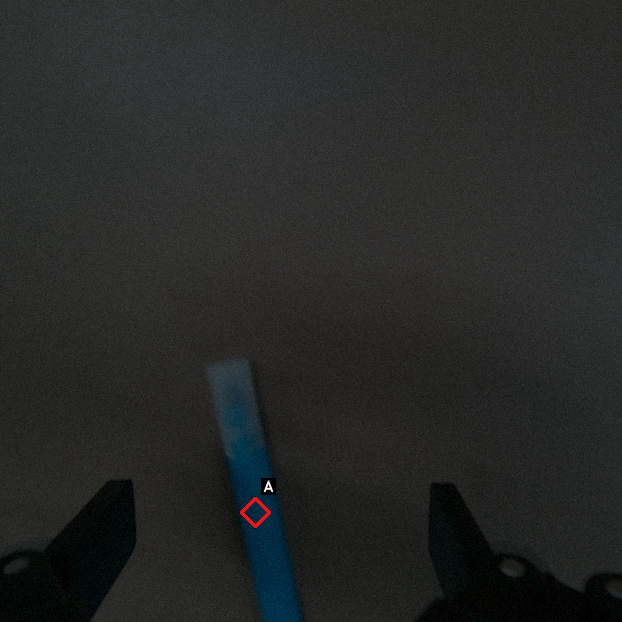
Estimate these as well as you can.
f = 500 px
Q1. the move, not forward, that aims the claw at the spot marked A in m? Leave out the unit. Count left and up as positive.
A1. (0.014, -0.020)

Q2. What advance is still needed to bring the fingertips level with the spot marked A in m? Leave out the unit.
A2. 0.027

